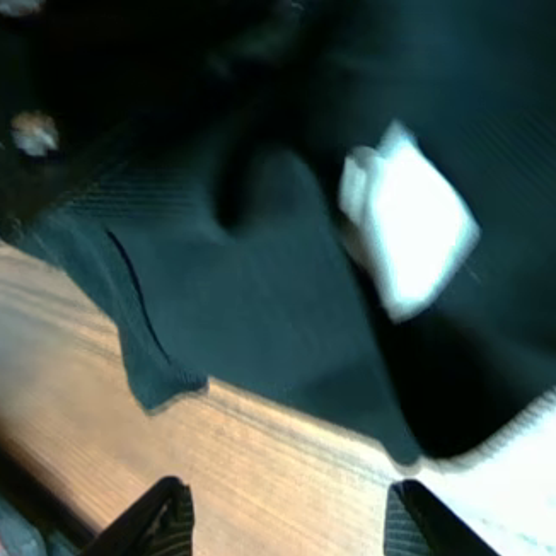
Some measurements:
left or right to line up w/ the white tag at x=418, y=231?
I'm going with right.
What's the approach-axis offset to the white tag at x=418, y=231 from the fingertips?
About 60 mm along the axis.
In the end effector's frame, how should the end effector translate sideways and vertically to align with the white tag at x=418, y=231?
It's 32 mm right and 31 mm up.
